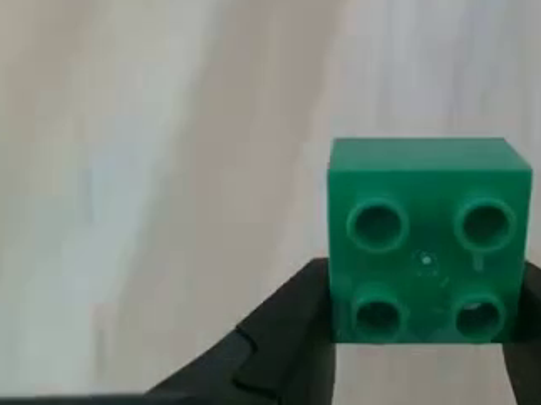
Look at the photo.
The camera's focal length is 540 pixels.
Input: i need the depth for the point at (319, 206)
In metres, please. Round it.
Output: 0.17 metres.
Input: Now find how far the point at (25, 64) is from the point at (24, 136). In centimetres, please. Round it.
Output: 3 centimetres.
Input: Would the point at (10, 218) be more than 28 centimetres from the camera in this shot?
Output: No.
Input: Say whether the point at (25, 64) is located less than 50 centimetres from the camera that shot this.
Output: Yes.
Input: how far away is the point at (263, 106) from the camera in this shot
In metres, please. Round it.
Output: 0.19 metres.
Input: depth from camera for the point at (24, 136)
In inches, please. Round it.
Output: 8 inches.
